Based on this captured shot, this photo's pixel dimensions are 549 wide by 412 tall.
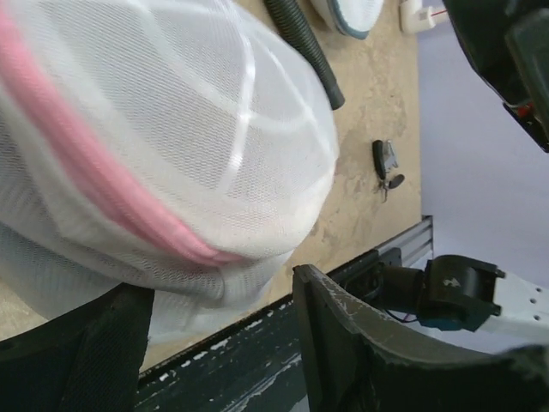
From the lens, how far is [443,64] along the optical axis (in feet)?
2.341

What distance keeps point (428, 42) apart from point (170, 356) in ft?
2.372

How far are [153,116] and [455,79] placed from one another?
744 mm

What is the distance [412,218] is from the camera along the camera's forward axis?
70.0 cm

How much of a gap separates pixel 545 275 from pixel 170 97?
76.8 cm

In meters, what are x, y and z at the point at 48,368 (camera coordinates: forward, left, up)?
(0.064, 0.042, -0.030)

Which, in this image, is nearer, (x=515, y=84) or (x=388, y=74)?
(x=515, y=84)

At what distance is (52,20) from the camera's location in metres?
0.082

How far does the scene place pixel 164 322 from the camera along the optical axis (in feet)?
0.420

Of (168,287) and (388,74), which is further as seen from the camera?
(388,74)

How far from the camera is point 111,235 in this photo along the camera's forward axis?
9.2 cm

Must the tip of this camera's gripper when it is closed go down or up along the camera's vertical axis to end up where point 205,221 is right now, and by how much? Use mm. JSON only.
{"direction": "up", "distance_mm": 22}

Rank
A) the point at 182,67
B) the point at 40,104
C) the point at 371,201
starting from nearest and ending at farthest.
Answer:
1. the point at 40,104
2. the point at 182,67
3. the point at 371,201

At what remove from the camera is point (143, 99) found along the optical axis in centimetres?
9.3

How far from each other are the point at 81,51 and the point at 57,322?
0.066m

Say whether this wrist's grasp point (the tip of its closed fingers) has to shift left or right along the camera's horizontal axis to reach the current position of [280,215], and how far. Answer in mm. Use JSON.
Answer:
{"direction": "right", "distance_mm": 20}

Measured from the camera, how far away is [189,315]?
0.126 metres

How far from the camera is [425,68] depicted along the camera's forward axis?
0.730 m

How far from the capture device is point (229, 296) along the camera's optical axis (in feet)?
0.396

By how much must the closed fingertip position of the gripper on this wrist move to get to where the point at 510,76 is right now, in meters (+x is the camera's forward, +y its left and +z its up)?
(0.076, -0.155, 0.101)

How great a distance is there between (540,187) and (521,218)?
0.060 meters

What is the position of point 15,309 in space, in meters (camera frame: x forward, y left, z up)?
(0.187, 0.140, -0.056)

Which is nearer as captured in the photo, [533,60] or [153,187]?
[153,187]

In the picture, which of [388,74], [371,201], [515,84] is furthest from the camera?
[388,74]

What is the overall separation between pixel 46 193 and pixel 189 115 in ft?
0.136

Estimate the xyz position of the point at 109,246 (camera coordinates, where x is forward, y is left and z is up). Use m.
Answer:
(0.095, 0.044, -0.011)

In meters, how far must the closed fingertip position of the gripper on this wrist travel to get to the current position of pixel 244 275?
0.030
